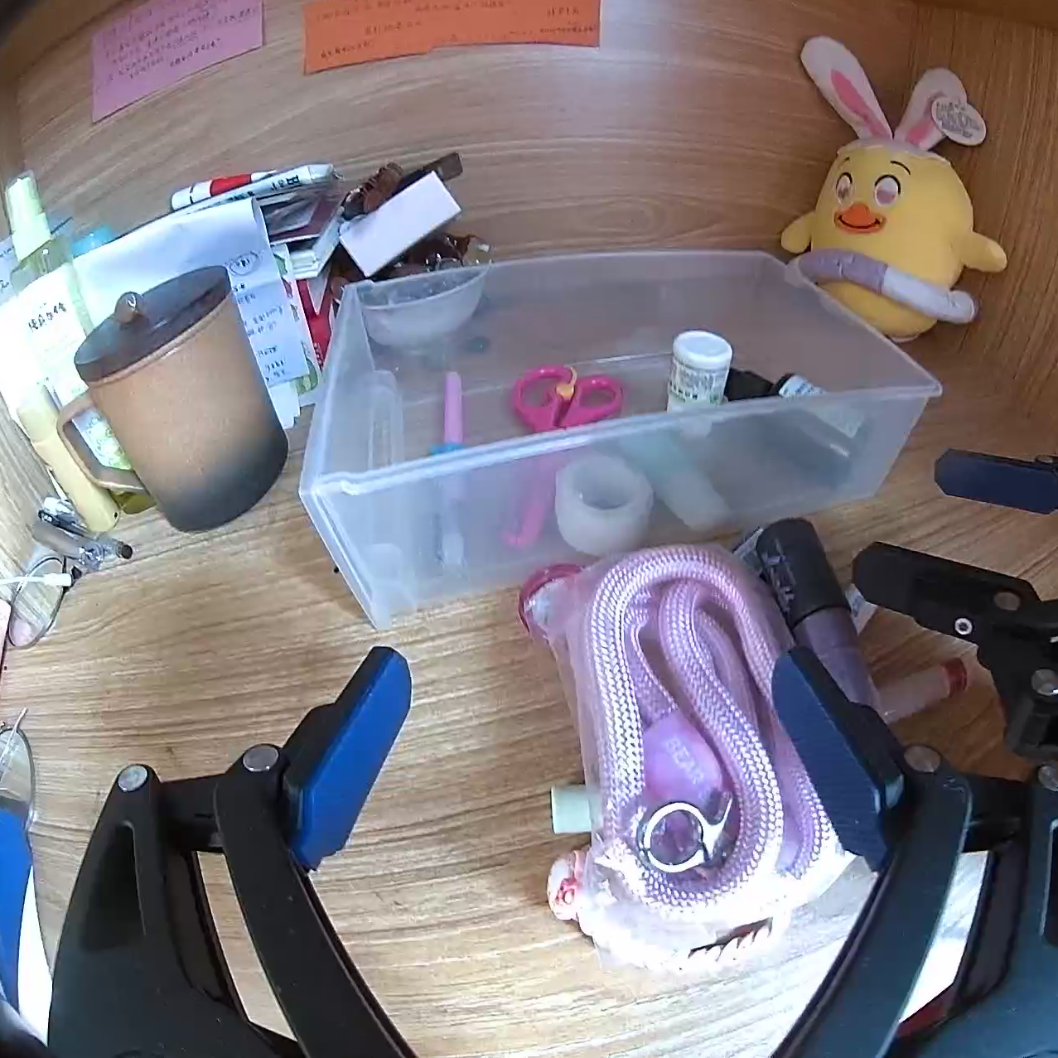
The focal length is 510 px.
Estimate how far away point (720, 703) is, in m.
0.133
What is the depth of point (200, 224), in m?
0.157
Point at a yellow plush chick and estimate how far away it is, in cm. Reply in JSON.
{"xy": [891, 222], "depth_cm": 28.7}
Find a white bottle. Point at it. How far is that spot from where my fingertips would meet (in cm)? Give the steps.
Where the fingertips would meet: pixel (591, 650), depth ≈ 13.1 cm
White bottle: pixel (698, 371), depth ≈ 22.9 cm
Ahead = object depth - fingertip depth = 22.9 - 13.1 = 9.8 cm
Right of the fingertips ≈ 5.0 cm
Down from the fingertips ≈ -10.3 cm
Total distance = √(ahead² + right² + down²) = √(9.8² + 5.0² + (-10.3)²) = 15.1 cm
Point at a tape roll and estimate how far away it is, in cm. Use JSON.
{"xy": [603, 505], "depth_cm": 17.8}
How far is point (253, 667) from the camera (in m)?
0.167
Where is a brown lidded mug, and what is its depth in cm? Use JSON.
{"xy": [179, 396], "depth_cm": 16.0}
